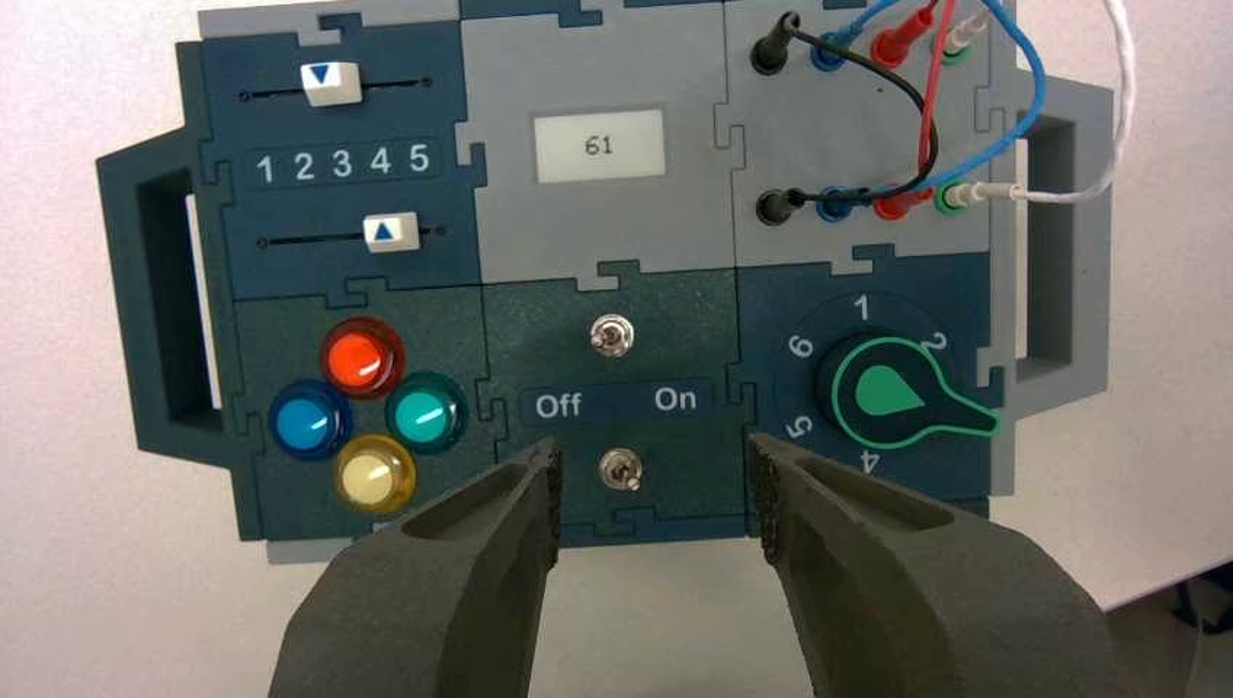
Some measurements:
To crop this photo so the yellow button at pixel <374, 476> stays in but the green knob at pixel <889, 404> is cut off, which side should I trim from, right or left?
Right.
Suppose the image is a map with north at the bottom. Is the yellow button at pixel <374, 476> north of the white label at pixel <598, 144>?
Yes.
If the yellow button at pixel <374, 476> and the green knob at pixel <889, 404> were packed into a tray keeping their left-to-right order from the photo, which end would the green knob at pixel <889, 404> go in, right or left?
Right.
